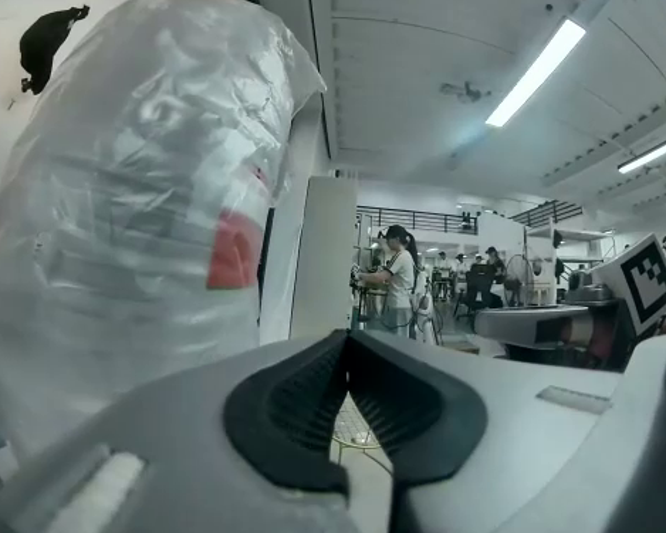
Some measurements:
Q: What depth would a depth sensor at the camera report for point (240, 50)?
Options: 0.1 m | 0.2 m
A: 0.1 m
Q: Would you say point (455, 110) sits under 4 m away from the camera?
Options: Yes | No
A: Yes
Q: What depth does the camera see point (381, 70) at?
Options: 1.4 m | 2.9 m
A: 1.4 m
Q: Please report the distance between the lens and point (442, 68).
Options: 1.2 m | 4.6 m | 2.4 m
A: 1.2 m
